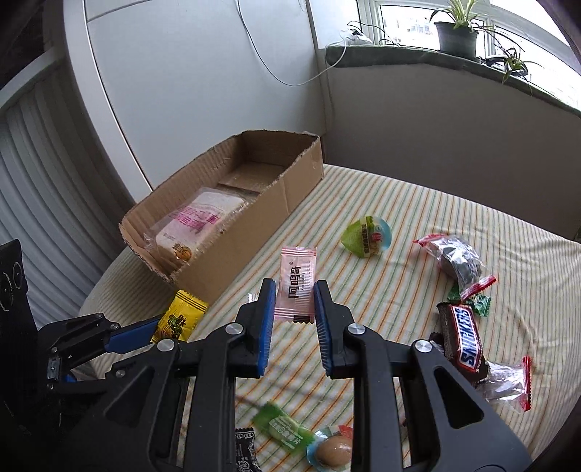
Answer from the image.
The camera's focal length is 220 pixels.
Input: Depth of point (211,124) from the viewer, in metres?
Output: About 0.396 m.
Input: Give me the range from the camera to point (345,336). I need it in metres.
Output: Approximately 0.077 m.
Input: Roughly how far is point (345,336) from point (304,201) in the actual scene, in metres?
Output: Looks like 0.230 m.
